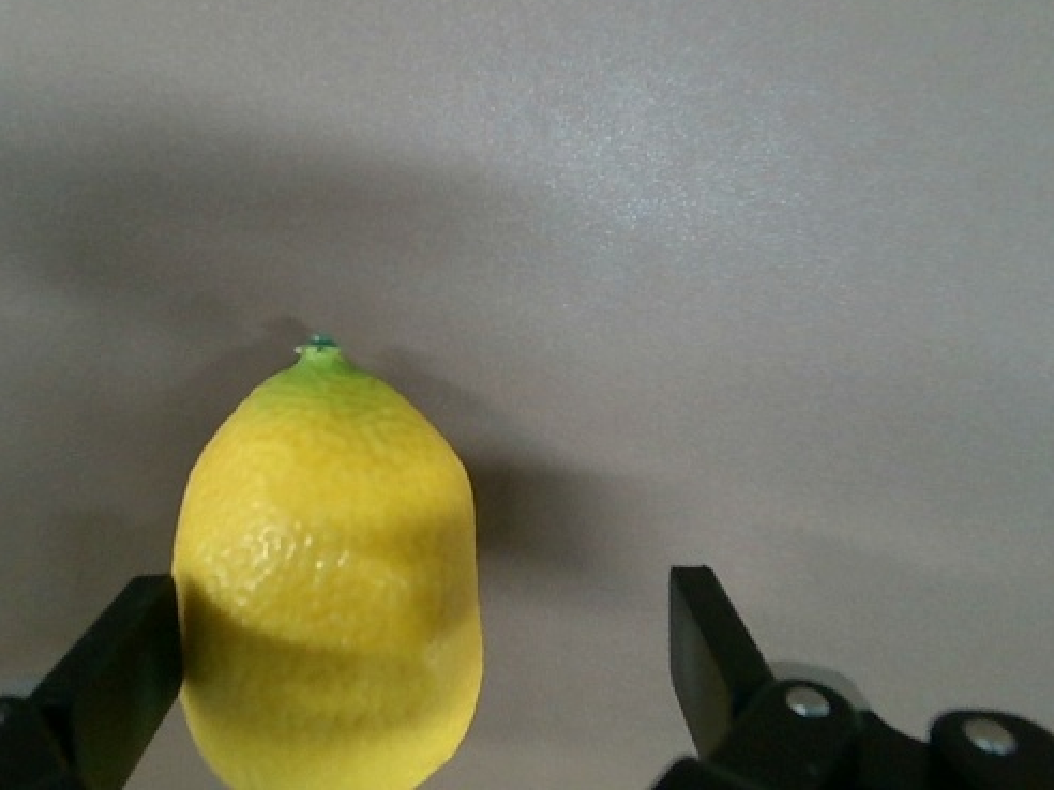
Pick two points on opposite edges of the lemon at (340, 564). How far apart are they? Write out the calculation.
Actual size: about 5.2 cm
Edges: (174, 574), (474, 557)
Size in pixels = sqrt((474 - 174)^2 + (574 - 557)^2) = 300 px
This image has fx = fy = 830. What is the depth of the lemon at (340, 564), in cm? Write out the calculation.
Distance = focal length * actual size / size in pixels = 830 * 5.2 / 300 = 14.4 cm
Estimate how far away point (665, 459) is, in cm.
18.9
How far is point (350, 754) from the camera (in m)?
0.132
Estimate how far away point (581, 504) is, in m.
0.189
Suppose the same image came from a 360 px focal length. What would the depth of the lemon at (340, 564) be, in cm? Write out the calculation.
Distance = focal length * actual size / size in pixels = 360 * 5.2 / 300 = 6.2 cm
